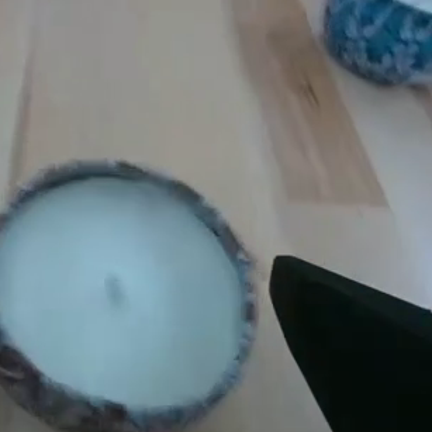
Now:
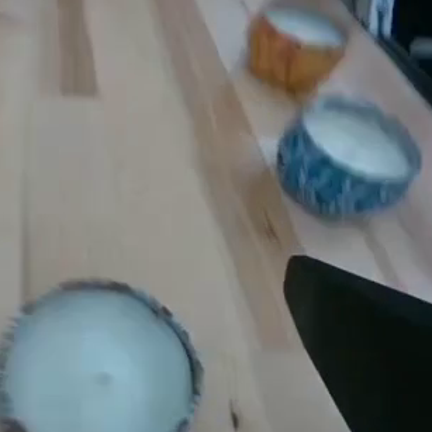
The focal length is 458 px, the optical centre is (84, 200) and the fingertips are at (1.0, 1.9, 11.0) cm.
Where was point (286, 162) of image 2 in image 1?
[334, 12]
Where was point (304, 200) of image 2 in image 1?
[352, 60]
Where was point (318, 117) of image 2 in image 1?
out of view
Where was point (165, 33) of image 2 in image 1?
out of view
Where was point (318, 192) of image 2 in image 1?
[370, 43]
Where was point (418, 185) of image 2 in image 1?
out of view
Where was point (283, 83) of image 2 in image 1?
out of view
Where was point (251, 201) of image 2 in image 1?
[289, 65]
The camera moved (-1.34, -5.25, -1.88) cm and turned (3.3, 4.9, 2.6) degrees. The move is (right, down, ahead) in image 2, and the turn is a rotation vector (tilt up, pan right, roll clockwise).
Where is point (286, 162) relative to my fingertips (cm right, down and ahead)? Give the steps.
In image 1: (334, 12)
Lens distortion: small
Without the rotation = (334, 12) rotated by (-3.3, -4.9, -2.6) degrees = (273, 39)
Parallax in y = 39 - 162 = -123 px
Pixels from centre = 39 - 200 = -161 px
Depth = (focal length * move down - pixels from centre * move ahead) / parallax = (458 * (-5.25) - (-161) * (-1.88)) / (-123) = (-2404.5 - 302.68) / (-123) = -2707.18 / (-123) = 22.0 cm
Right of the camera = (x - centre x) * depth / focal length = (286 - 84) * 22.0 / 458 = 9.7 cm
Down from the camera = (y - centre y) * depth / focal length = (162 - 200) * 22.0 / 458 = -1.8 cm
From the fingertips = (right, down, depth) - fingertips = (9.7, -1.8, 22.0) - (1.0, 1.9, 11.0) = (8.7, -3.7, 11.0) cm
If I closed now, would that point be between the fingertips? no
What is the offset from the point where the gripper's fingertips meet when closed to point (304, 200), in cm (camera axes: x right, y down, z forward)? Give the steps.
In image 1: (352, 60)
Lens distortion: small
Without the rotation = (352, 60) rotated by (-3.3, -4.9, -2.6) degrees = (293, 83)
Parallax in y = 83 - 200 = -117 px
Pixels from centre = 83 - 200 = -117 px
Depth = (focal length * move down - pixels from centre * move ahead) / parallax = (458 * (-5.25) - (-117) * (-1.88)) / (-117) = (-2404.5 - 219.96) / (-117) = -2624.46 / (-117) = 22.4 cm
Right of the camera = (x - centre x) * depth / focal length = (304 - 84) * 22.4 / 458 = 10.8 cm
Down from the camera = (y - centre y) * depth / focal length = (200 - 200) * 22.4 / 458 = 0.0 cm
From the fingertips = (right, down, depth) - fingertips = (10.8, 0.0, 22.4) - (1.0, 1.9, 11.0) = (9.8, -1.9, 11.4) cm
If I closed now, would that point be between the fingertips? no
